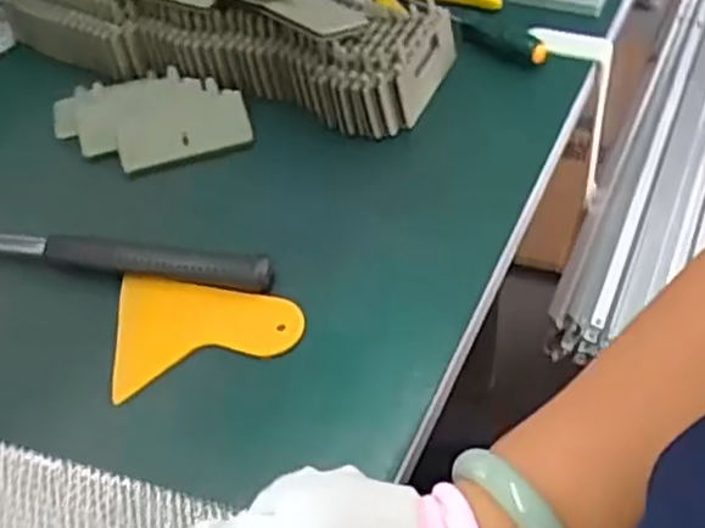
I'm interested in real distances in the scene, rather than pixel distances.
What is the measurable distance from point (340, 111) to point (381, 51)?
0.045m

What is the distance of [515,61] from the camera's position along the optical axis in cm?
55.8

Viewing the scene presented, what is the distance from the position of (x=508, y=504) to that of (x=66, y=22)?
1.502ft

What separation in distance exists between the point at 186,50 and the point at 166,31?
22 millimetres

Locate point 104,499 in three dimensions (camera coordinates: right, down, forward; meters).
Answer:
(-0.114, 0.108, 0.381)

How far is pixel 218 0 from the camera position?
21.11 inches

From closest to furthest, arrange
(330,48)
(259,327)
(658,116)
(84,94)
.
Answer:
(259,327)
(330,48)
(84,94)
(658,116)

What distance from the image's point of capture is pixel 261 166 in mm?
543

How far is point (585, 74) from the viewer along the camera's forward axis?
0.569m

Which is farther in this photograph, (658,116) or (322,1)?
(658,116)

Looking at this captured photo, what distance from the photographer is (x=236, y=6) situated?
536 mm

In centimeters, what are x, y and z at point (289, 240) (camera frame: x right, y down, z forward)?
(-4.4, -1.6, 56.9)

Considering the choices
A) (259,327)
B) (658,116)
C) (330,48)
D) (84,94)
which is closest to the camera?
(259,327)

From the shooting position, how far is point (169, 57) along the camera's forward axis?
56.7cm

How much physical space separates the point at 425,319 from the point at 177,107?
231 mm

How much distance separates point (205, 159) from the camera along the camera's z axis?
537 millimetres

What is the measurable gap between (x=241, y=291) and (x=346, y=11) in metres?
0.204

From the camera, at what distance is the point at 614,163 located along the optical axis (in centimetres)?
68.7

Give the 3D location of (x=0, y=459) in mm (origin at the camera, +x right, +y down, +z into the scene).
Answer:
(-168, 93, 399)

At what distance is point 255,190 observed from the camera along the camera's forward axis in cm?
55.0

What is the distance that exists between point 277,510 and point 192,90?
1.041 ft

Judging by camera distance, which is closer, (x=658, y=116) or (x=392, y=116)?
(x=392, y=116)

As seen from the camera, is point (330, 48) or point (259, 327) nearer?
point (259, 327)
